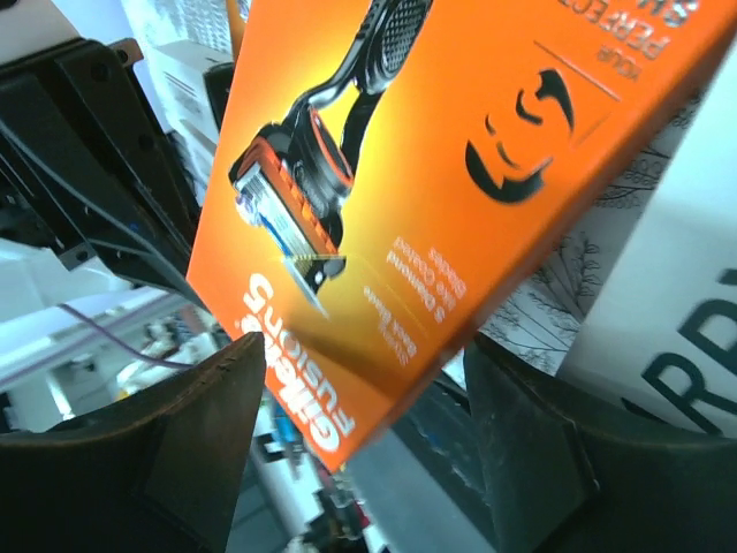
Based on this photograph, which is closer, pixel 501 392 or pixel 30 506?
pixel 30 506

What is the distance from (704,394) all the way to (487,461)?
0.053 metres

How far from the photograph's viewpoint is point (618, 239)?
0.123m

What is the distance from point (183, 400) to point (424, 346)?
60mm

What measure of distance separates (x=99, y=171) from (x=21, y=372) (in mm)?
802

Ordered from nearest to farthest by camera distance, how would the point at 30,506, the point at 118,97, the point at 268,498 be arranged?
the point at 30,506 < the point at 118,97 < the point at 268,498

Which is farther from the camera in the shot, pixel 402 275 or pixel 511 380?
pixel 402 275

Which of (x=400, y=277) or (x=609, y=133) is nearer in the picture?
(x=609, y=133)

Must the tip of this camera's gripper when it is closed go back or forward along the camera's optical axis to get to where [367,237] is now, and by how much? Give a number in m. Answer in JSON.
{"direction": "back", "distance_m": 0.026}

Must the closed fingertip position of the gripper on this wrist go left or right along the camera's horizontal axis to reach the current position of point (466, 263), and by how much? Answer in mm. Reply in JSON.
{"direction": "right", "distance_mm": 24}

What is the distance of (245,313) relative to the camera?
0.170 m

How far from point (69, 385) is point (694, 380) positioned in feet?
3.910

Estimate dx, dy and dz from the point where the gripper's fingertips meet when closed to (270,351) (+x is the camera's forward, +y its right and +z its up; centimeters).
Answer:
(1.5, -3.4, -0.6)

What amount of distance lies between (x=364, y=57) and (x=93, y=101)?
143mm

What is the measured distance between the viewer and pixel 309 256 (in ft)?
0.460

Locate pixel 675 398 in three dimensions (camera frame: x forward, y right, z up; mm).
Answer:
(88, 60, -23)

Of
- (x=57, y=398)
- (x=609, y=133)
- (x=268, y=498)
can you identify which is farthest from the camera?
(x=268, y=498)

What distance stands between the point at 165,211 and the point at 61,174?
42 mm

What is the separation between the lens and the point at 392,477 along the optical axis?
1.578ft

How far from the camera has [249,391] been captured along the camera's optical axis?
0.409 feet

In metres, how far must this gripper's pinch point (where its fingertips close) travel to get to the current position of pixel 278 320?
0.032

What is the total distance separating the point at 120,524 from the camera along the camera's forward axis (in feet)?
0.211

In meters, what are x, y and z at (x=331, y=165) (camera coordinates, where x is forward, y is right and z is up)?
(0.126, -0.011, 0.032)

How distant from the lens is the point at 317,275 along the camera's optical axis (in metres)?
0.140

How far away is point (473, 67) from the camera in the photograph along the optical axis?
0.305ft

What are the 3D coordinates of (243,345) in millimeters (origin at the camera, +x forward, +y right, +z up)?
(126, -35, -18)

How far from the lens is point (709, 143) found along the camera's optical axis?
6.5 cm
